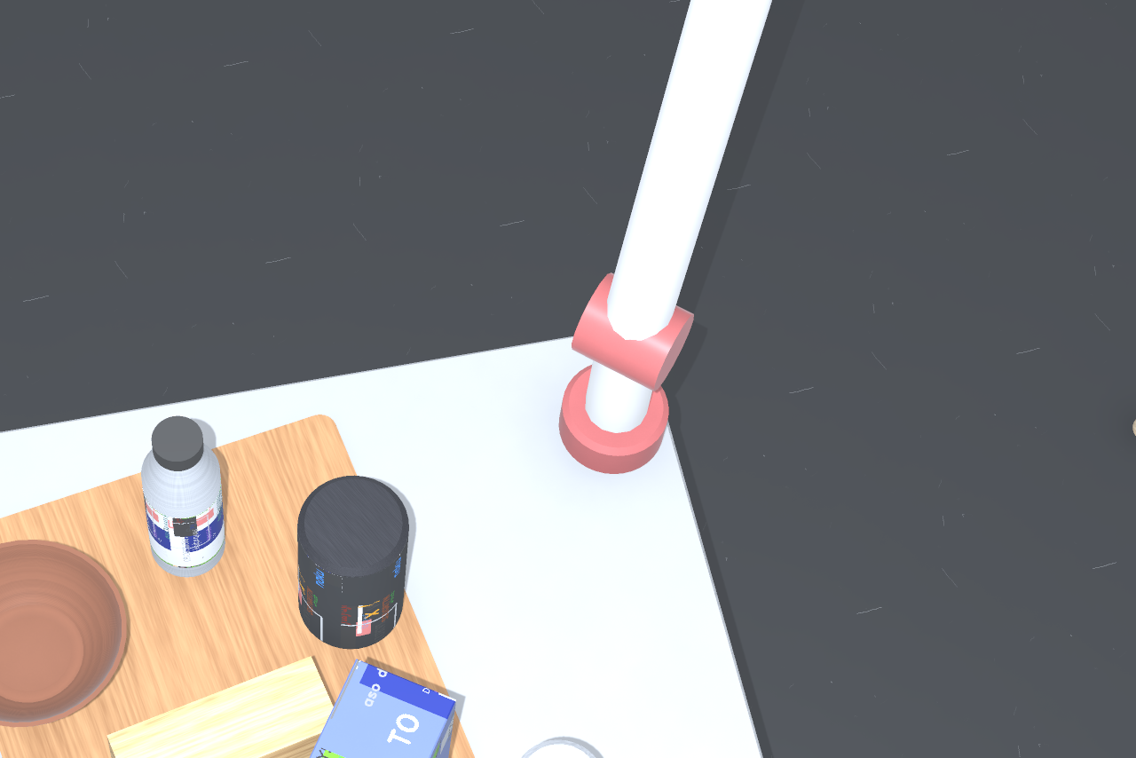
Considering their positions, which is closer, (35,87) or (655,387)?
(655,387)

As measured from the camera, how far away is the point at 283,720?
1553 millimetres

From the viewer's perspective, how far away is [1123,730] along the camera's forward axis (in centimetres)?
230.1

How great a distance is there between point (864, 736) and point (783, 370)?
365 mm

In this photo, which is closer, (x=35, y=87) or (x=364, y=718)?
(x=364, y=718)

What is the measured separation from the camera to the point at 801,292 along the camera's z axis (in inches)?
97.74

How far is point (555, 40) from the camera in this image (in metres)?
2.594

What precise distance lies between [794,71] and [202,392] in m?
0.685

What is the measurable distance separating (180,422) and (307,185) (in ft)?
3.234

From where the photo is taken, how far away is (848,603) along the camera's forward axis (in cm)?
233.5

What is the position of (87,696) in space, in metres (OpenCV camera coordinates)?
(-0.291, 0.192, 1.570)

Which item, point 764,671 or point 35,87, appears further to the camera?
point 35,87

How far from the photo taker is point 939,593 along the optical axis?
234.8 centimetres

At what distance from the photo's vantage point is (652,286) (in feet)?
5.024

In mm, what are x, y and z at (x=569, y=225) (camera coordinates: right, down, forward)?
(1, -147, 2494)

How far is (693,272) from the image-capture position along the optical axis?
8.145 ft

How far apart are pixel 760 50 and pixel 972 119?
22.3cm
